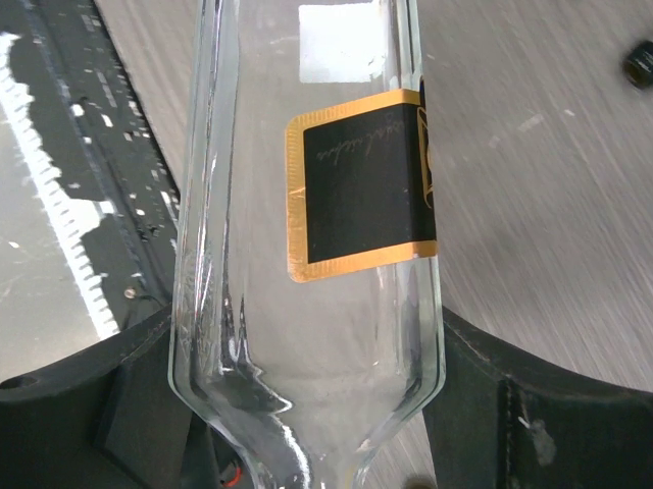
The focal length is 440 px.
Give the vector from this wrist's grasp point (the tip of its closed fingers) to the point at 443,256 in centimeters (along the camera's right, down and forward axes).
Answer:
(9.3, -1.1, 17.8)

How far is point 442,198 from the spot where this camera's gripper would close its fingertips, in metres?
0.21

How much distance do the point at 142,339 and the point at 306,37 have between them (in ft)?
0.28

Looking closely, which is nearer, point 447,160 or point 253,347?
point 253,347

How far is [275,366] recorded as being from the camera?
97mm

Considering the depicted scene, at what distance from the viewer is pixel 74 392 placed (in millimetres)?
68

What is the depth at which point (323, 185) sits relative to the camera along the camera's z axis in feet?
0.34

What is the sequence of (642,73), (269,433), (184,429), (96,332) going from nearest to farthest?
1. (269,433)
2. (184,429)
3. (642,73)
4. (96,332)

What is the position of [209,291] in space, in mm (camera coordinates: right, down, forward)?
(-27, 11, 102)

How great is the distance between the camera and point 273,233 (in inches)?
4.02

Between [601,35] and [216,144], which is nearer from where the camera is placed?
[216,144]

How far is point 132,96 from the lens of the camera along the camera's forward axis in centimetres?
38.2

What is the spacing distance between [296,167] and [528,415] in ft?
0.23

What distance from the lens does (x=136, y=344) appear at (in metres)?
0.10

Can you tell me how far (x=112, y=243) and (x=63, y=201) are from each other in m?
0.07

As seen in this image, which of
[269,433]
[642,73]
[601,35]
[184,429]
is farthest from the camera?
[601,35]

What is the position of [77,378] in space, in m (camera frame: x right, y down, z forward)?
(-0.044, 0.024, 0.076)

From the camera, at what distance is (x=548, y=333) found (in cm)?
31.3

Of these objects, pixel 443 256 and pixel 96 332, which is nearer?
pixel 443 256

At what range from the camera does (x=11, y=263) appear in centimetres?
41.6

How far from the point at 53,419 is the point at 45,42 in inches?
17.81

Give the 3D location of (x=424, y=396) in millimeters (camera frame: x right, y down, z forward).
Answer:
(22, 34, 100)

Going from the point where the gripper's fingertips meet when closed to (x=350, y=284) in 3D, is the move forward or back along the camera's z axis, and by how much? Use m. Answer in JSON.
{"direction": "back", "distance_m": 0.050}

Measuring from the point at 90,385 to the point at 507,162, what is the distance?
1.001 ft

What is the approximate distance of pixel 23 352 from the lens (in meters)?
0.42

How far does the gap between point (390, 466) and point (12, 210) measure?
16.29 inches

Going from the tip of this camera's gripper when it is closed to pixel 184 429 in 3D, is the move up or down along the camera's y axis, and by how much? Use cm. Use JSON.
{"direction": "down", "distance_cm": 3.4}
